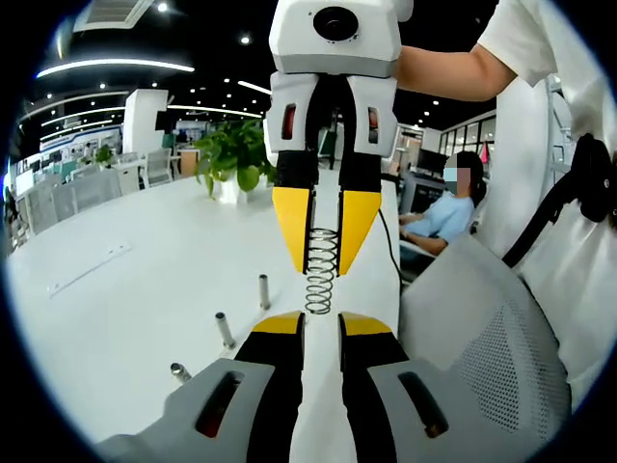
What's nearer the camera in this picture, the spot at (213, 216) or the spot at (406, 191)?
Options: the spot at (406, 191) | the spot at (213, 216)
the spot at (213, 216)
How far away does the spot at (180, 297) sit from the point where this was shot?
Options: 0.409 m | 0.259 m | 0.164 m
0.259 m
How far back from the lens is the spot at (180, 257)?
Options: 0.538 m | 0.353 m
0.353 m
